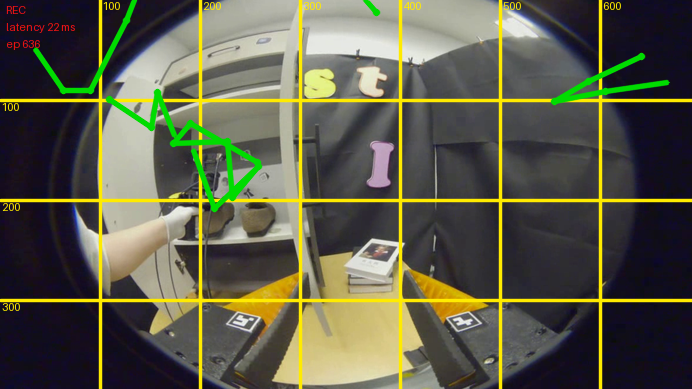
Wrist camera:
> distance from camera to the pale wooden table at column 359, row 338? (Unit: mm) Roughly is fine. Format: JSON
{"result_mm": 389}
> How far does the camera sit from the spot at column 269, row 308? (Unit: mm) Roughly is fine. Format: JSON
{"result_mm": 84}
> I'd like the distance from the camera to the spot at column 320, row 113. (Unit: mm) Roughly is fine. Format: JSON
{"result_mm": 960}
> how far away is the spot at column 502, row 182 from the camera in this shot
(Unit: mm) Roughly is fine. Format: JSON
{"result_mm": 627}
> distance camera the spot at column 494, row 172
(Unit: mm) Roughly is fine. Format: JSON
{"result_mm": 667}
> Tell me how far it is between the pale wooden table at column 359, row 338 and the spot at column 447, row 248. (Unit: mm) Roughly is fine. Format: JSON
{"result_mm": 940}
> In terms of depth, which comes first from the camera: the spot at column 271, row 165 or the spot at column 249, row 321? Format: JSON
{"result": "spot at column 249, row 321"}
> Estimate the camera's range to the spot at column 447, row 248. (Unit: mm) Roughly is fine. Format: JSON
{"result_mm": 1075}
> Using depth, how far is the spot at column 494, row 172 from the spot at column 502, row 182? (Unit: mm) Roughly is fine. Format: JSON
{"result_mm": 69}
